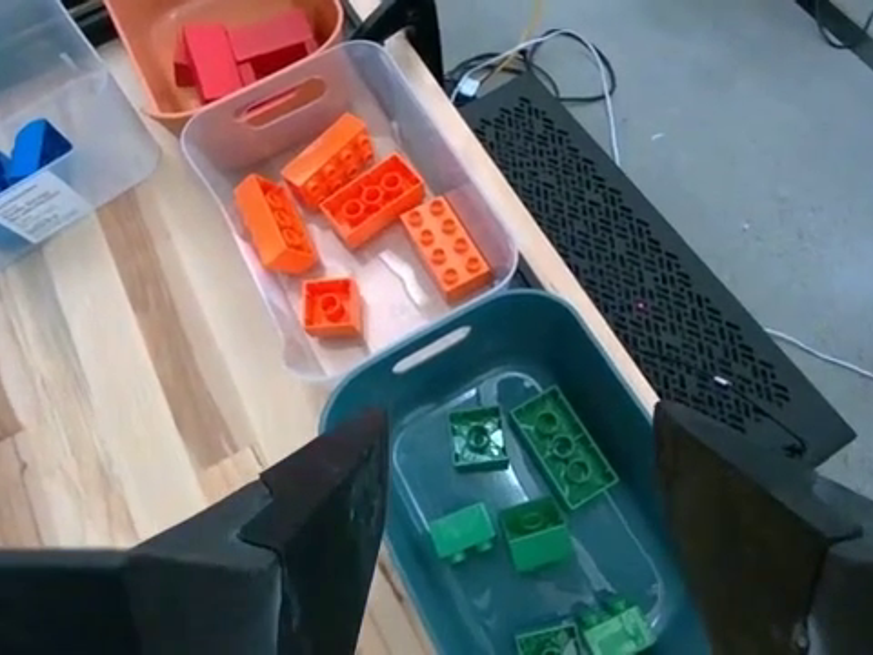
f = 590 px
**As seen in the frame, on which horizontal side of the fingertips is the green block at (570, 457)?**
Right.

**Is advancing the gripper 37 cm too little to take its fingertips up to the green block at (570, 457)?**
No.

**Is the teal bin at (513, 348) inside the sphere of radius 50 cm centered on the gripper fingertips?**
Yes.

**To reach the green block at (570, 457), which vertical direction in the picture must the teal bin at (513, 348) travel?**
Down.

